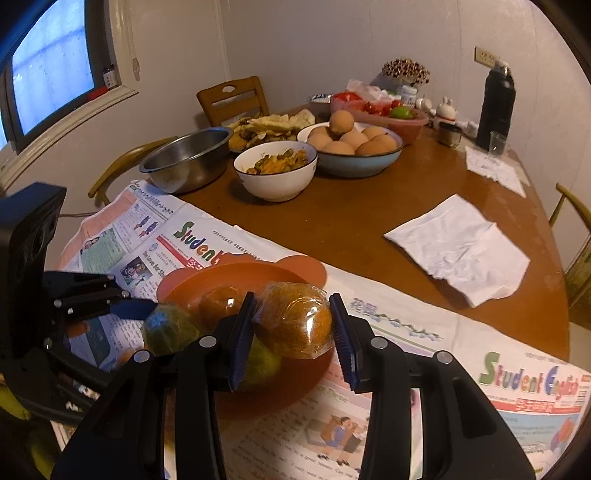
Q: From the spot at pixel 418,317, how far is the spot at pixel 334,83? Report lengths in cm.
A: 109.6 centimeters
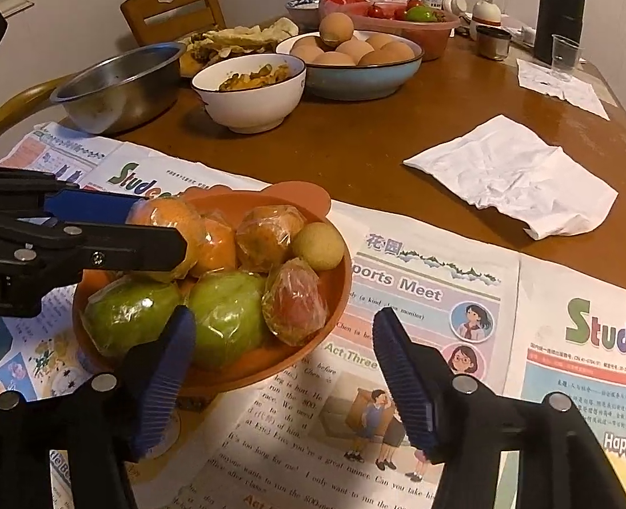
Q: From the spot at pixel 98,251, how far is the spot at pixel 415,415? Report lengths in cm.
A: 11.3 centimeters
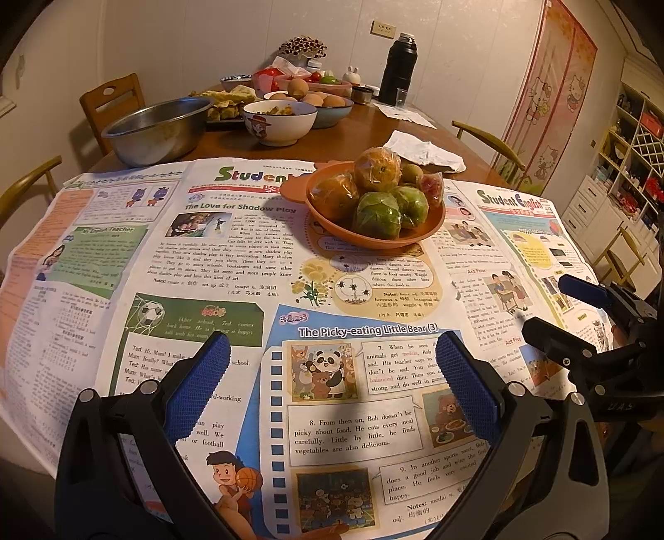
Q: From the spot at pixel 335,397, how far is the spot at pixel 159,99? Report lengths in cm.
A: 139.1 centimeters
